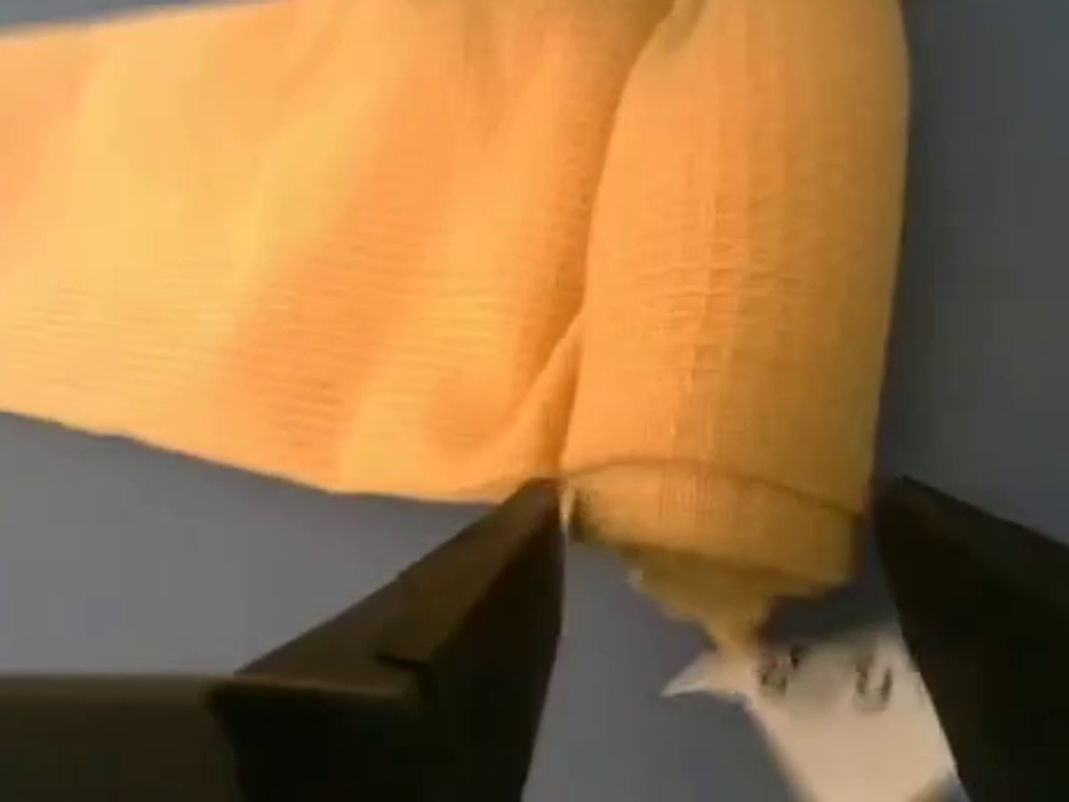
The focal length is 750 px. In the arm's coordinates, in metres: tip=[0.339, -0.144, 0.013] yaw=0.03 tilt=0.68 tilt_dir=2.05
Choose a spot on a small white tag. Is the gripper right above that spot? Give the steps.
Small white tag: pixel (835, 698)
Going straight down, the gripper lands at: (718, 525)
Gap right in the picture ≈ 0.012 m
Gap up in the picture ≈ -0.026 m
Picture right, in the arm's axes = (cos(yaw), sin(yaw)) = (cos(0.03), sin(0.03)) = (1.000, 0.030)
Picture up, in the arm's axes = (-sin(yaw), cos(yaw)) = (-0.030, 1.000)
Move = gap right × picture right + gap up × picture up = 0.012 × (1.000, 0.030) + (-0.026) × (-0.030, 1.000) = (0.013, -0.026) m
Target = tip + move = (0.339, -0.144) + (0.013, -0.026) = (0.352, -0.170) m
Length of the move = √(0.013² + (-0.026)²) = 0.029 m
Lined up (within 0.02 m)? 0.029 ≥ 0.02, so no
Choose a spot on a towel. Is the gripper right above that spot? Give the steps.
Towel: pixel (427, 232)
Going straight down, the gripper lands at: (718, 525)
Gap right in the picture ≈ -0.062 m
Gap up in the picture ≈ 0.062 m
Picture right, in the arm's axes = (cos(yaw), sin(yaw)) = (cos(0.03), sin(0.03)) = (1.000, 0.030)
Picture up, in the arm's axes = (-sin(yaw), cos(yaw)) = (-0.030, 1.000)
Move = gap right × picture right + gap up × picture up = -0.062 × (1.000, 0.030) + 0.062 × (-0.030, 1.000) = (-0.064, 0.060) m
Target = tip + move = (0.339, -0.144) + (-0.064, 0.060) = (0.275, -0.084) m
Length of the move = √((-0.064)² + 0.060²) = 0.088 m
Lined up (within 0.02 m)? 0.088 ≥ 0.02, so no
